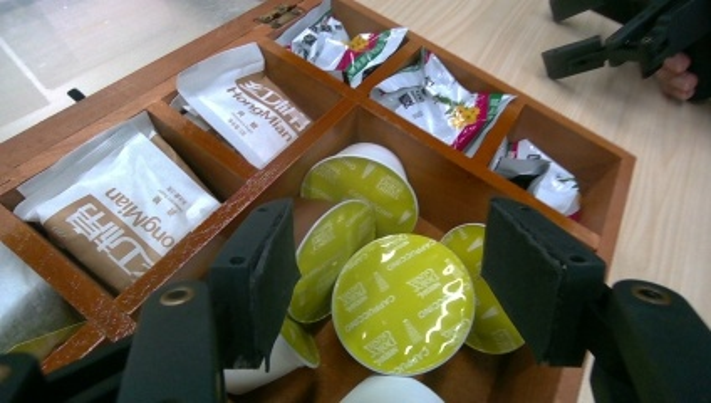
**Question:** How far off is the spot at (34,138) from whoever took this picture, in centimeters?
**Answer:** Depth: 13.5 centimeters.

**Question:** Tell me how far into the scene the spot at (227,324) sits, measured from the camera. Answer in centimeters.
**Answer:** Looks like 6.9 centimeters.

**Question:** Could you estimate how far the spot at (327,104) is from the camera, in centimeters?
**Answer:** 17.6 centimeters or so.

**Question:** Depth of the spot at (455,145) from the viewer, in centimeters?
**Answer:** About 18.2 centimeters from the camera.

